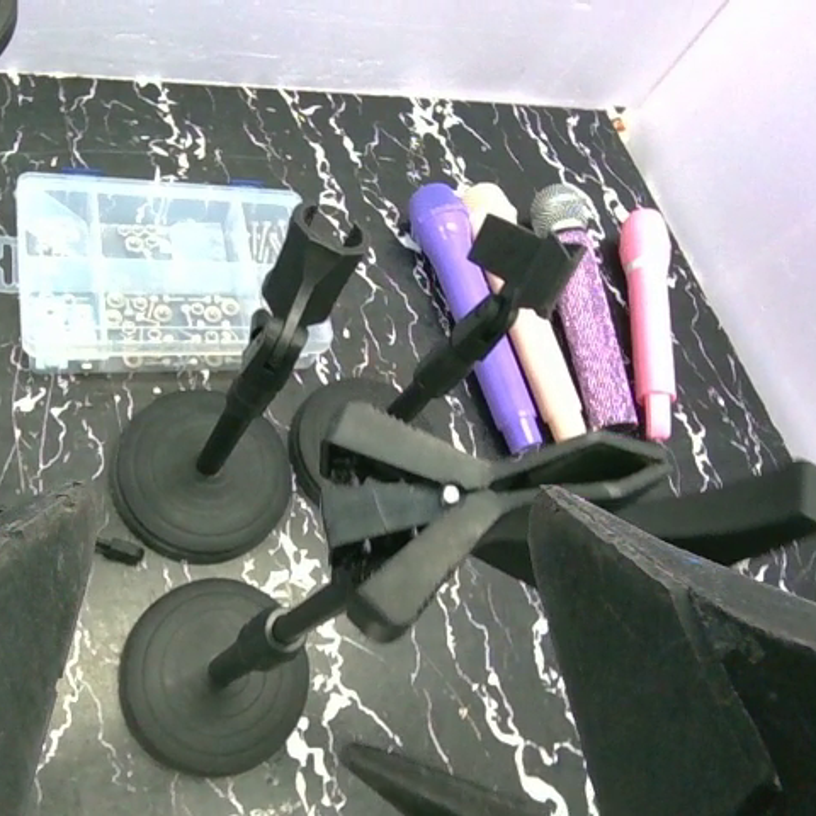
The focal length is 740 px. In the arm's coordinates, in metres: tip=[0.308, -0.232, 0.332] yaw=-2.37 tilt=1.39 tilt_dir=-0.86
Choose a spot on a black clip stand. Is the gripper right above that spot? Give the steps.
Black clip stand: pixel (201, 466)
Spot straight below the gripper: (130, 699)
Offset right in the picture ≈ 0.024 m
Offset up in the picture ≈ 0.134 m
Picture right, in the arm's axes = (cos(yaw), sin(yaw)) = (cos(-2.37), sin(-2.37)) = (-0.717, -0.697)
Picture up, in the arm's axes = (-sin(yaw), cos(yaw)) = (0.697, -0.717)
Move = offset right × picture right + offset up × picture up = 0.024 × (-0.717, -0.697) + 0.134 × (0.697, -0.717) = (0.076, -0.113) m
New position = tip + move = (0.308, -0.232) + (0.076, -0.113) = (0.384, -0.345) m
Length of the move = √(0.076² + (-0.113)²) = 0.136 m
Lined up (within 0.02 m)? 0.136 ≥ 0.02, so no
